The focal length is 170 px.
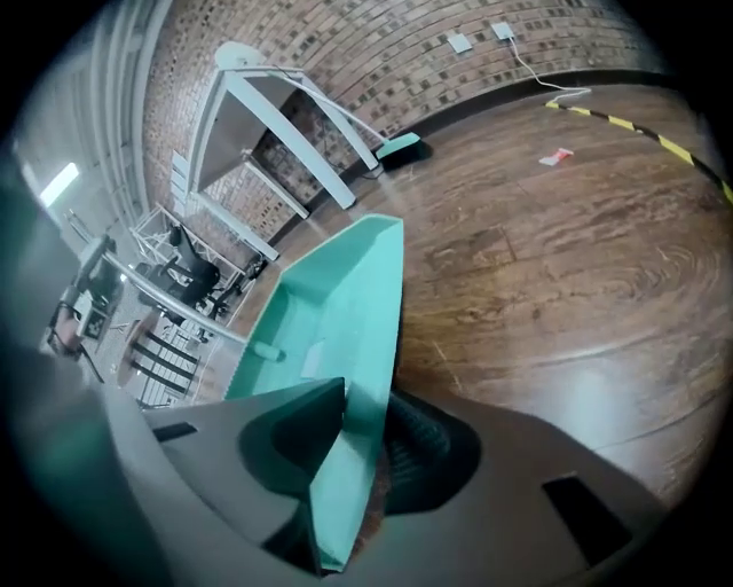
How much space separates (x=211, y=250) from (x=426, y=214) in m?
3.116

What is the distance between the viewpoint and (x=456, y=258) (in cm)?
19.0

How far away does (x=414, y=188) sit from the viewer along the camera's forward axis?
386 mm

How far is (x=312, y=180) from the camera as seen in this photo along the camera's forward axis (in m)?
1.109

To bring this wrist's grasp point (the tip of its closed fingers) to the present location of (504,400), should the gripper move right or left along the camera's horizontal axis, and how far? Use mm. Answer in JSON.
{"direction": "right", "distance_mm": 104}

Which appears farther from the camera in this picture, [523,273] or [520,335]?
[523,273]

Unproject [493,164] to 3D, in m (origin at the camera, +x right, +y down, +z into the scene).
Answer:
(0.248, -0.249, 0.248)

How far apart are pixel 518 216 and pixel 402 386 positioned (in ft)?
0.776

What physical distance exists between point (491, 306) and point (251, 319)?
2.641 feet

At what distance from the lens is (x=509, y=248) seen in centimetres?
15.1

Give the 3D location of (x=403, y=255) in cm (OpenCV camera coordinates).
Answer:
(5.7, -5.6, 25.6)

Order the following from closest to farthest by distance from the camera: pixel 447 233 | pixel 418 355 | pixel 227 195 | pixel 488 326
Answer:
1. pixel 488 326
2. pixel 418 355
3. pixel 447 233
4. pixel 227 195

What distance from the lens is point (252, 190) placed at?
1.246m

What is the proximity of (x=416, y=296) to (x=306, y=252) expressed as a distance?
0.580 metres

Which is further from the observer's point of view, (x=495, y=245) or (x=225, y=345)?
(x=225, y=345)

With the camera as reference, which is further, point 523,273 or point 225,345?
point 225,345

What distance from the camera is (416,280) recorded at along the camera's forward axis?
211 millimetres

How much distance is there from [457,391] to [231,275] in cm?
329.1

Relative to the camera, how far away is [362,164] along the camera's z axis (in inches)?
37.71

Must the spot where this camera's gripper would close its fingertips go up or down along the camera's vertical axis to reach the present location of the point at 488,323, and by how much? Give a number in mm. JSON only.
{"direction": "up", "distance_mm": 25}

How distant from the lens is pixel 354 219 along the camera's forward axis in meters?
0.521

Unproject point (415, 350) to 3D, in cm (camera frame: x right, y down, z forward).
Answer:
(4.7, 5.7, 15.9)

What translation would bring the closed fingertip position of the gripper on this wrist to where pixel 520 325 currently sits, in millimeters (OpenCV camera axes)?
(131, -26, 4)

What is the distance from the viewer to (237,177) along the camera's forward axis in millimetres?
1134

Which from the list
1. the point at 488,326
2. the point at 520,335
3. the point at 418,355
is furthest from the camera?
the point at 418,355

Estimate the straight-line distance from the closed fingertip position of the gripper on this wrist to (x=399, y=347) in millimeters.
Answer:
77

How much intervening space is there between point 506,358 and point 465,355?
0.033 m
